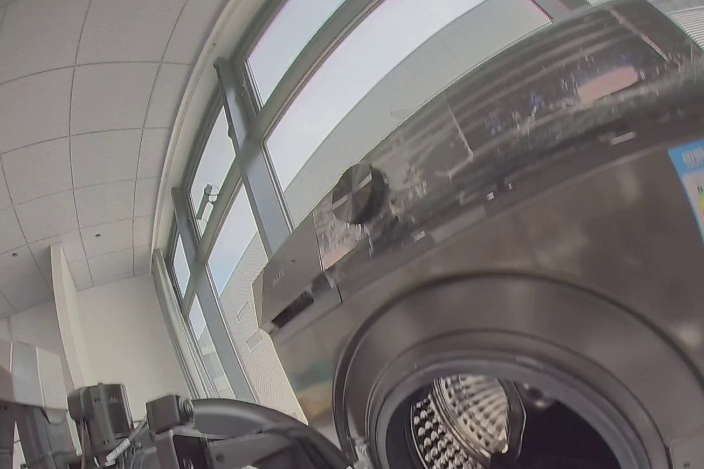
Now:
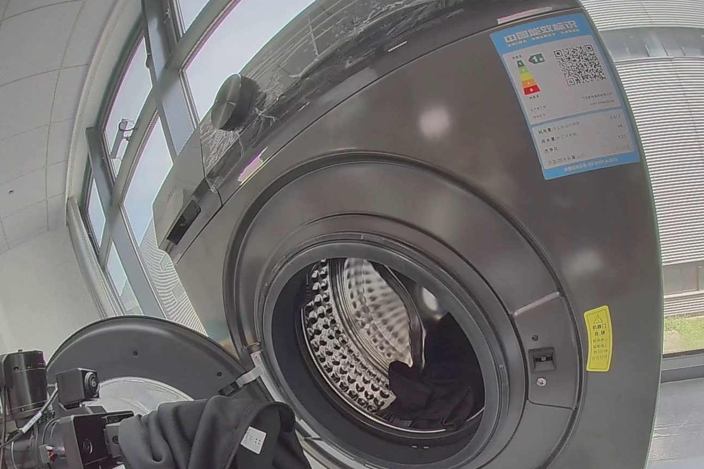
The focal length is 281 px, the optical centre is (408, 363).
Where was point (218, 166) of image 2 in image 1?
[341, 262]
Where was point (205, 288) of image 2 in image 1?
[311, 376]
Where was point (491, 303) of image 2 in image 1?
[648, 431]
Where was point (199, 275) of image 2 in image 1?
[304, 362]
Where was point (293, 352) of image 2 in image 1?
[402, 449]
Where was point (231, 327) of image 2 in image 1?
[337, 418]
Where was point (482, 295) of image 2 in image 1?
[639, 424]
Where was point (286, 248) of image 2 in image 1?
[416, 355]
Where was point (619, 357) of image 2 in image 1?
out of view
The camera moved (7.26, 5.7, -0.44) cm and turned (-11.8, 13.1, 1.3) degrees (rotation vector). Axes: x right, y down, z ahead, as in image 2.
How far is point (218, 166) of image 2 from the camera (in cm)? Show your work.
Same point in image 1: (341, 262)
Lens distortion: too large to triangulate
Depth ≈ 22.4 cm
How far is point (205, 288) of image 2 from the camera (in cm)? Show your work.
Same point in image 1: (311, 376)
Lens distortion: too large to triangulate
Depth ≈ 35.0 cm
